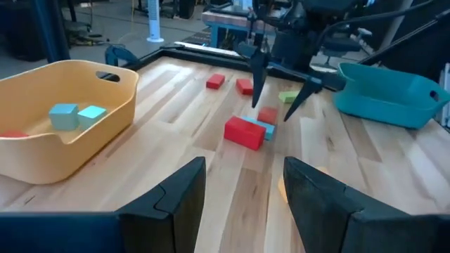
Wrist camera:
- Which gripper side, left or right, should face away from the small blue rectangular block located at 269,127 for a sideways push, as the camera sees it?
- Left.
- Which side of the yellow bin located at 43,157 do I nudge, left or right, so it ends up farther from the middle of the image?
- Right.
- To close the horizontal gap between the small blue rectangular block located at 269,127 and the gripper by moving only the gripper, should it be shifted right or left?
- Right.
